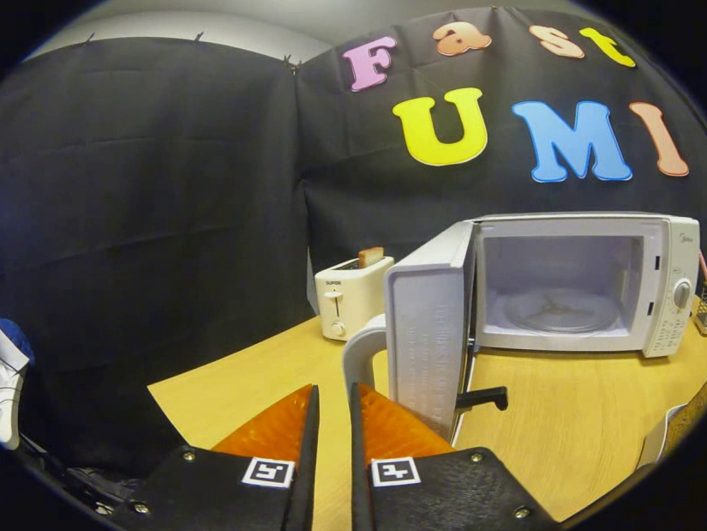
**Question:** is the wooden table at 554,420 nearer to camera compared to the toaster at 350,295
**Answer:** Yep.

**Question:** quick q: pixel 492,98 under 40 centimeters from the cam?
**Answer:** Nope.

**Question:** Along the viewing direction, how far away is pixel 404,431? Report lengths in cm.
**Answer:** 9.4 centimeters.

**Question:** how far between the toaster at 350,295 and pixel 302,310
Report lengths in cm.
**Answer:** 61.9 centimeters.

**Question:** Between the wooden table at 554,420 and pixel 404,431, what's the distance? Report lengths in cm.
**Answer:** 28.0 centimeters.

